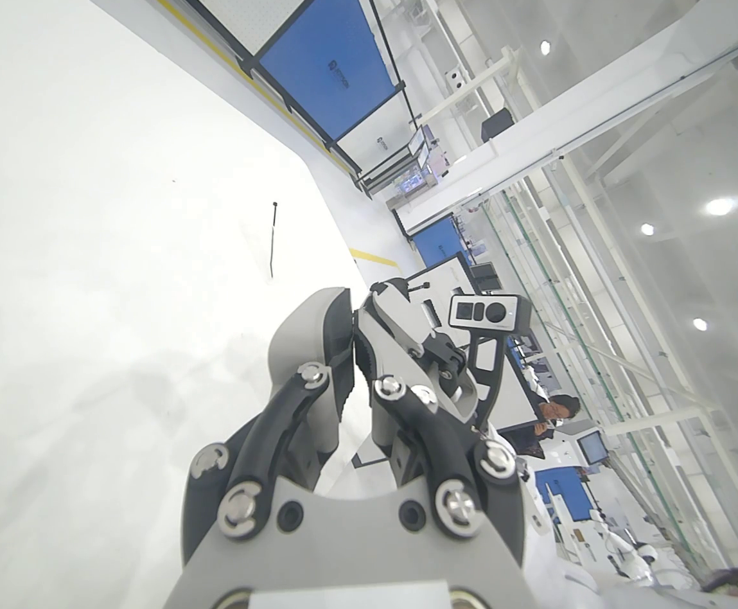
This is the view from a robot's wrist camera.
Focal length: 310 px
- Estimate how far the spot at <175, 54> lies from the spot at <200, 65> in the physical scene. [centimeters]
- 16.8 centimeters
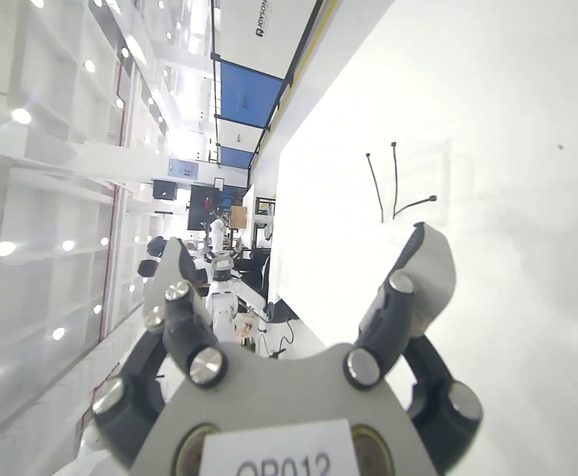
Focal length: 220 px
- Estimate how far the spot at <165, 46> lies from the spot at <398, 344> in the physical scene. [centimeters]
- 659.7 centimeters
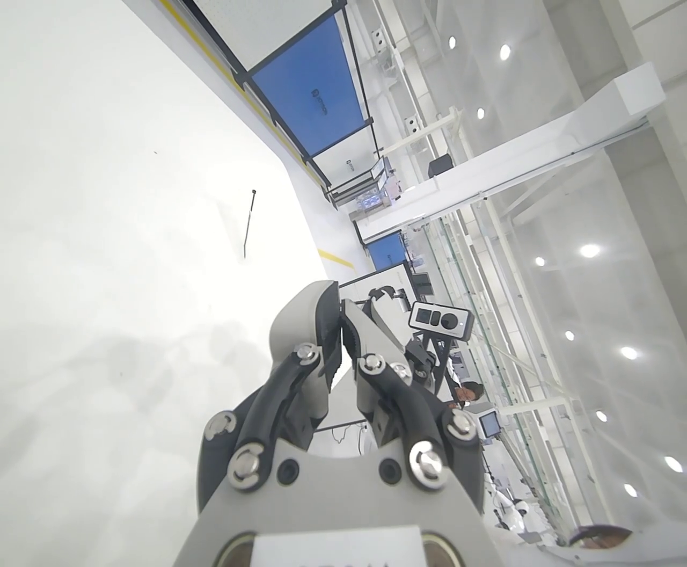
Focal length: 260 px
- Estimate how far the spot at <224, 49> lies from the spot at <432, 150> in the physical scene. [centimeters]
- 380.0 centimeters
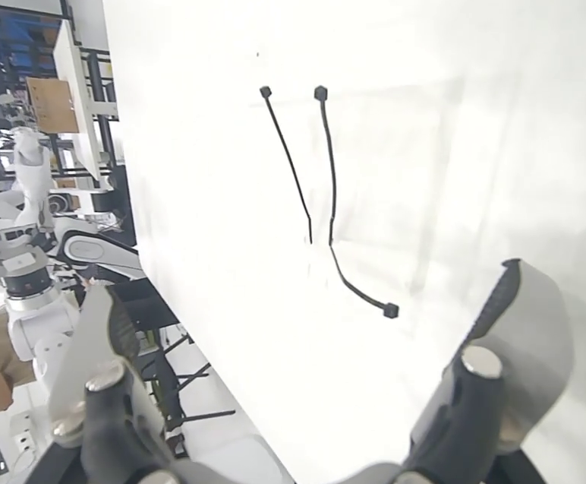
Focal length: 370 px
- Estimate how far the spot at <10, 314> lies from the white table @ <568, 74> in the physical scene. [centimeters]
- 72.9 centimeters
